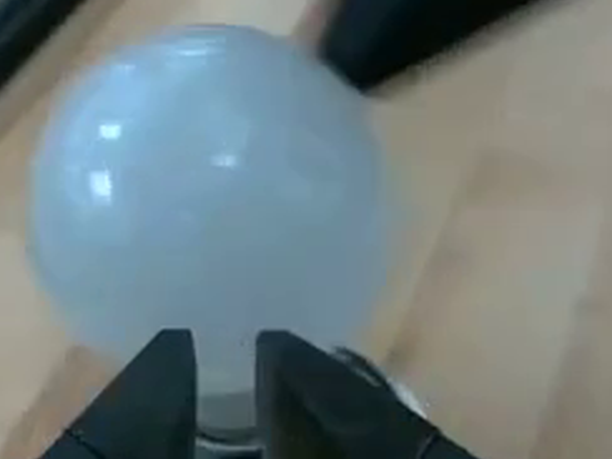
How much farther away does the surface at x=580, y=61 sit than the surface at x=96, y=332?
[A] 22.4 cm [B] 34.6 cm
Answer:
A
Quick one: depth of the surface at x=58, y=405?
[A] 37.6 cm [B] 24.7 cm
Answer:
B
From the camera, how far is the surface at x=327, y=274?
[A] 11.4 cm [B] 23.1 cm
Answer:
A
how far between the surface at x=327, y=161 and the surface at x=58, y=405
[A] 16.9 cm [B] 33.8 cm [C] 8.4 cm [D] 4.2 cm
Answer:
A
